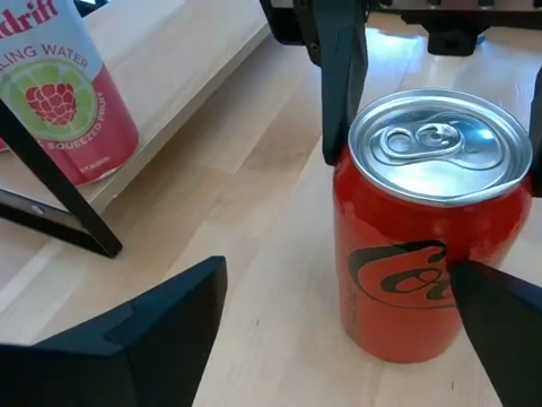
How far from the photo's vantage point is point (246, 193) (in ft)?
0.892

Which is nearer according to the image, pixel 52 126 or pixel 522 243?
pixel 52 126

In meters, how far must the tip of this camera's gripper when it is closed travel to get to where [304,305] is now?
0.108

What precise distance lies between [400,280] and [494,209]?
0.038 meters

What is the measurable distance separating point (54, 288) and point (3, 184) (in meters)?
0.071

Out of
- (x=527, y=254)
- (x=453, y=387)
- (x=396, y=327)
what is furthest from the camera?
(x=527, y=254)

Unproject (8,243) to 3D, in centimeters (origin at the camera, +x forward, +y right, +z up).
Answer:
(26.8, -18.1, -2.8)

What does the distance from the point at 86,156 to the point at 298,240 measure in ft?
0.432

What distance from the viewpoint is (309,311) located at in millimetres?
206

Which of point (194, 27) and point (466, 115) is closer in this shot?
point (466, 115)

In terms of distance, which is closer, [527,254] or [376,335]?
[376,335]

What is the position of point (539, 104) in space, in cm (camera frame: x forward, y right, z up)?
(11.6, 9.2, 3.4)

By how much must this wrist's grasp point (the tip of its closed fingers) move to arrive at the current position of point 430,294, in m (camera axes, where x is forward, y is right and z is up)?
(0.015, 0.036, -0.012)

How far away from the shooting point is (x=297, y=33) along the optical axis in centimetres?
17.3

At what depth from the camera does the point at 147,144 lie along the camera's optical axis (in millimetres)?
247

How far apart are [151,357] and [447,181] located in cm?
8.7

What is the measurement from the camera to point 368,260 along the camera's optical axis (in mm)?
122

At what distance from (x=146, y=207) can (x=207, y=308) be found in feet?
0.659

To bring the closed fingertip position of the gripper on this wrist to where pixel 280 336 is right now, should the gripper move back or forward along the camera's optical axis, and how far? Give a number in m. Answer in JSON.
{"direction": "forward", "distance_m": 0.091}

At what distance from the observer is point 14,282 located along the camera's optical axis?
0.809 feet

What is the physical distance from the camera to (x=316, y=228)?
9.56 inches

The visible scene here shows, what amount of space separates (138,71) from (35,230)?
0.147 metres

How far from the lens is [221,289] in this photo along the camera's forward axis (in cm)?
10.1

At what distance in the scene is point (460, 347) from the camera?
0.181 m

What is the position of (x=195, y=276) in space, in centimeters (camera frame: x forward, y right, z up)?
(9.0, -1.8, -1.8)

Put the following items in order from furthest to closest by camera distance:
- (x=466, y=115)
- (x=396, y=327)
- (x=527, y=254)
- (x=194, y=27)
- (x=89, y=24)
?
(x=89, y=24) > (x=194, y=27) > (x=527, y=254) > (x=396, y=327) > (x=466, y=115)

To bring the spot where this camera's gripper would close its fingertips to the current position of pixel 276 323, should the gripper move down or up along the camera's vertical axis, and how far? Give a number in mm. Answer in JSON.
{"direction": "down", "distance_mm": 47}
